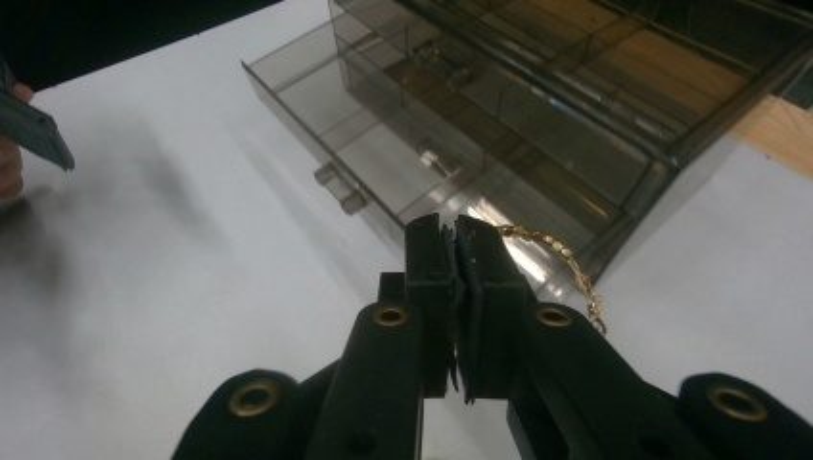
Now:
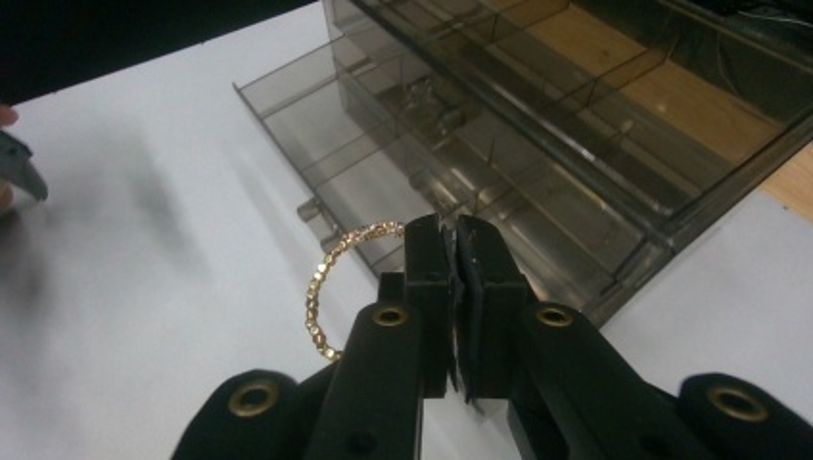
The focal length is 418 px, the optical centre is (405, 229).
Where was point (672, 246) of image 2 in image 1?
[675, 164]
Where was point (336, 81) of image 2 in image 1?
[338, 59]
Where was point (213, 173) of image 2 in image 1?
[222, 154]
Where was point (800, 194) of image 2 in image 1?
[780, 147]
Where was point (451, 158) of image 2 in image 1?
[458, 118]
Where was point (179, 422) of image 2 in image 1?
[211, 383]
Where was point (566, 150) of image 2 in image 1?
[574, 93]
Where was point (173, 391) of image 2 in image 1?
[203, 356]
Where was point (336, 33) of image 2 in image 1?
[337, 11]
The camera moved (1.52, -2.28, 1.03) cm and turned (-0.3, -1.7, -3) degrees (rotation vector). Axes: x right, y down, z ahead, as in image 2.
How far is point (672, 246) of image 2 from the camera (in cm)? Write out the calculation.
Match in image 1: (675, 164)
Lens distortion: small
Corrected for the turn = (675, 164) rotated by (0.3, 1.7, 3) degrees = (696, 175)
Disparity in y = 175 - 246 = -71 px
Pixels from centre = 175 - 229 = -54 px
Depth = (focal length * move down - pixels from centre * move ahead) / disparity = (418 * (-2.28) - (-54) * 1.03) / (-71) = (-953.04 - (-55.62)) / (-71) = -897.42 / (-71) = 12.6 cm
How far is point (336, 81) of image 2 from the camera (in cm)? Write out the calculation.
Match in image 1: (338, 59)
Lens distortion: small
Corrected for the turn = (338, 59) rotated by (0.3, 1.7, 3) degrees = (360, 54)
Disparity in y = 54 - 81 = -27 px
Pixels from centre = 54 - 229 = -175 px
Depth = (focal length * move down - pixels from centre * move ahead) / disparity = (418 * (-2.28) - (-175) * 1.03) / (-27) = (-953.04 - (-180.25)) / (-27) = -772.79 / (-27) = 28.6 cm
